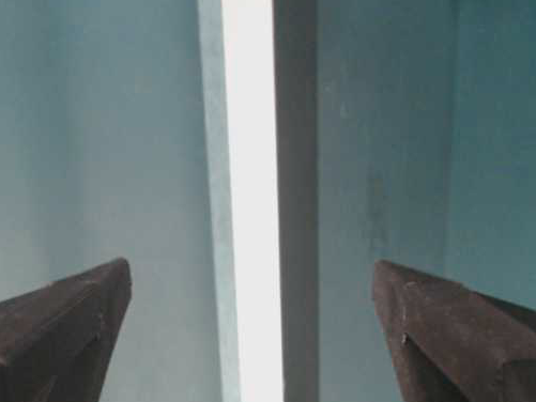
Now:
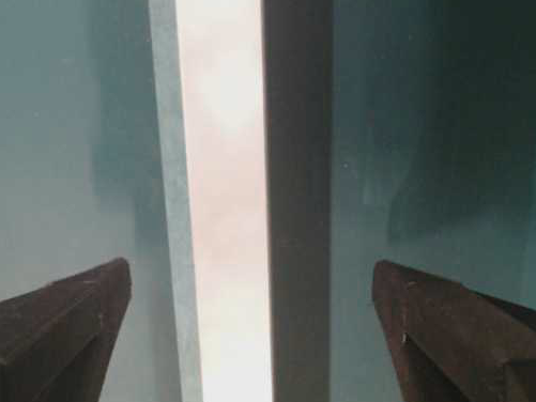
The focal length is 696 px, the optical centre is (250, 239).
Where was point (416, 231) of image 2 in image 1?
[375, 126]
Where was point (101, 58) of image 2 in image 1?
[162, 5]
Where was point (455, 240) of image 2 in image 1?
[401, 132]
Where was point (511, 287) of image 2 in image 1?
[441, 167]
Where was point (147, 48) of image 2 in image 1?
out of view
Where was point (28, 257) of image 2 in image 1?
[108, 146]
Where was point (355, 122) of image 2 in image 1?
[332, 49]
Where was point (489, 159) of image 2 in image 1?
[423, 75]
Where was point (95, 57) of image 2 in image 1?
[159, 4]
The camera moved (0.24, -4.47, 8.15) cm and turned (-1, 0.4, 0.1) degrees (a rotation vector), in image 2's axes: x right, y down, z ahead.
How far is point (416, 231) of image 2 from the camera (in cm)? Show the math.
In image 1: (375, 126)
Lens distortion: small
Corrected for the turn = (375, 126) rotated by (1, -0.4, -0.1) degrees = (370, 113)
Disparity in y = 113 − 231 = -118 px
Pixels from centre = 113 − 239 = -126 px
Depth = (focal length × move down − pixels from centre × move ahead) ÷ disparity = (696 × (-4.47) − (-126) × 8.15) ÷ (-118) = (-3111.12 − (-1026.9)) ÷ (-118) = -2084.22 ÷ (-118) = 17.7 cm
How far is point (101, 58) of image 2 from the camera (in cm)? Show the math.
In image 1: (162, 5)
Lens distortion: small
Corrected for the turn = (162, 5) rotated by (1, -0.4, -0.1) degrees = (156, -9)
Disparity in y = -9 − 58 = -67 px
Pixels from centre = -9 − 239 = -248 px
Depth = (focal length × move down − pixels from centre × move ahead) ÷ disparity = (696 × (-4.47) − (-248) × 8.15) ÷ (-67) = (-3111.12 − (-2021.2)) ÷ (-67) = -1089.92 ÷ (-67) = 16.3 cm
